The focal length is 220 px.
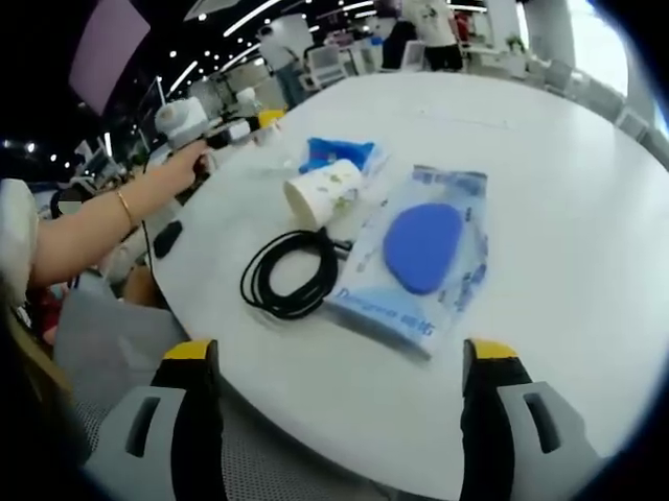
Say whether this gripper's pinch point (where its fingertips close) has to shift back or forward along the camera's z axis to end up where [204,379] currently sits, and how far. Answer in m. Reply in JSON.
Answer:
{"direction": "back", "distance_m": 0.064}

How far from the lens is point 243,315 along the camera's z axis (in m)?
0.229

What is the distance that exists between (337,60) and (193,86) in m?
3.475

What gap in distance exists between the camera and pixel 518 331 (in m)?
0.134

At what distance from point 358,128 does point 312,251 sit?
12.63 inches

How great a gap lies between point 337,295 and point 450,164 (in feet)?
0.822

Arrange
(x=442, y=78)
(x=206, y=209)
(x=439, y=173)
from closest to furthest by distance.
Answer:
(x=439, y=173) → (x=206, y=209) → (x=442, y=78)

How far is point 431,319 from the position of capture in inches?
6.27

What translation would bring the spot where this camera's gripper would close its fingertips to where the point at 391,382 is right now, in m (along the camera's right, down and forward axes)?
(0.030, 0.053, 0.021)

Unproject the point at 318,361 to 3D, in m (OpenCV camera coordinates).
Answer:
(-0.018, 0.102, 0.177)

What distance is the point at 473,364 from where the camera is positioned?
7.4cm

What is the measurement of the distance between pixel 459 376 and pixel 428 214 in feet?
0.541

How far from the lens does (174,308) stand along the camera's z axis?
270 mm

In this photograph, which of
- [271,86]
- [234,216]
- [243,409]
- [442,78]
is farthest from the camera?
[271,86]

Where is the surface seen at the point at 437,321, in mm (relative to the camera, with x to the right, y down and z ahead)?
(78, 60, 156)

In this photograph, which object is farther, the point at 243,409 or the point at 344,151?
the point at 344,151

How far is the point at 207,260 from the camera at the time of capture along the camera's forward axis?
31.0cm

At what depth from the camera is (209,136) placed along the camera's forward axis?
0.833ft

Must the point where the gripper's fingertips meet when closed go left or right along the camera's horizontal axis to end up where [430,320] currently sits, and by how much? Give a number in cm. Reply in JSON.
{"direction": "right", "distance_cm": 6.1}

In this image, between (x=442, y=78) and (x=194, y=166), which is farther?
(x=442, y=78)

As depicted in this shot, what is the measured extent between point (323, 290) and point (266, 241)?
13.2cm

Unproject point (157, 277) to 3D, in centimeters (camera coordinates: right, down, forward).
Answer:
(-37.3, 6.3, 33.9)

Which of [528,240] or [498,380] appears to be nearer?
[498,380]

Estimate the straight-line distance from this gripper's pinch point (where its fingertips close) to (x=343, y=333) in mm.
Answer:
64

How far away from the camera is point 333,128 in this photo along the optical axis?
1.529 ft

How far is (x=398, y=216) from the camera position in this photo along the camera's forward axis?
234mm

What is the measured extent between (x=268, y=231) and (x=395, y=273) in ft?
0.627
